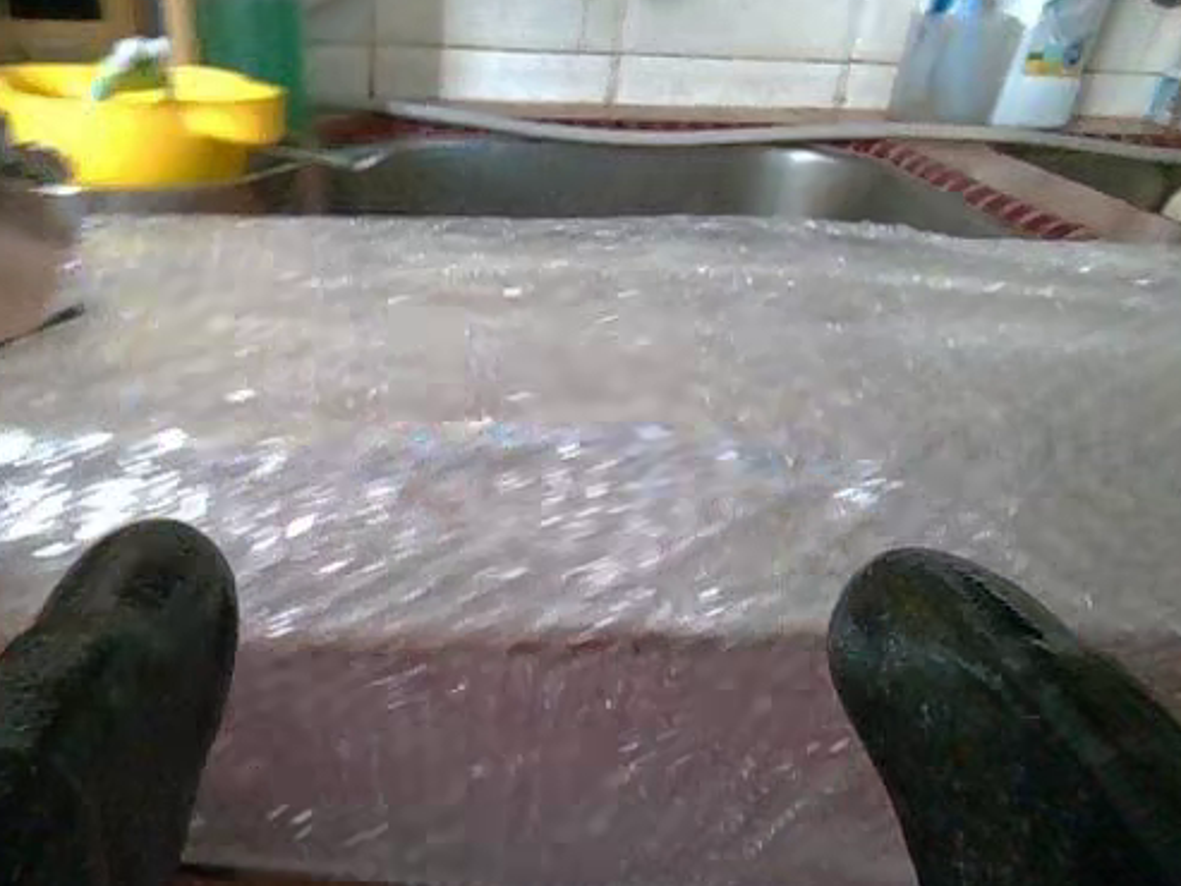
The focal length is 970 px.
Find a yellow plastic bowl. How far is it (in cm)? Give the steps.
Location: (142, 140)
Endpoints: (8, 125), (283, 125)
Size in pixels = 283 - 8 = 275 px
True size: about 11.7 cm
Depth = focal length * true size / size in pixels = 970 * 11.7 / 275 = 41.3 cm
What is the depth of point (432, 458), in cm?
26.6
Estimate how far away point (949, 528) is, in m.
0.28
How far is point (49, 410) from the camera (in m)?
0.26
